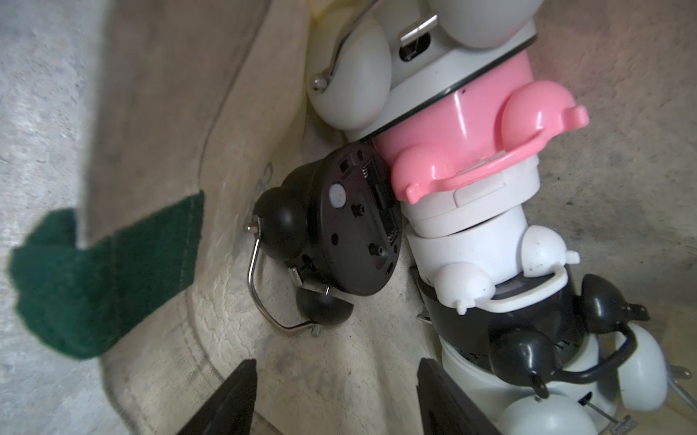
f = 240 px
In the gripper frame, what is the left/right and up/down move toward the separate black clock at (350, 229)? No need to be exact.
right: 1 centimetre and up: 3 centimetres
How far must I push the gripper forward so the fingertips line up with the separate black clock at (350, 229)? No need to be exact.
6 centimetres
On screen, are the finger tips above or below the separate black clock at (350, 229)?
below
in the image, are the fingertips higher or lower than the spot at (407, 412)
higher
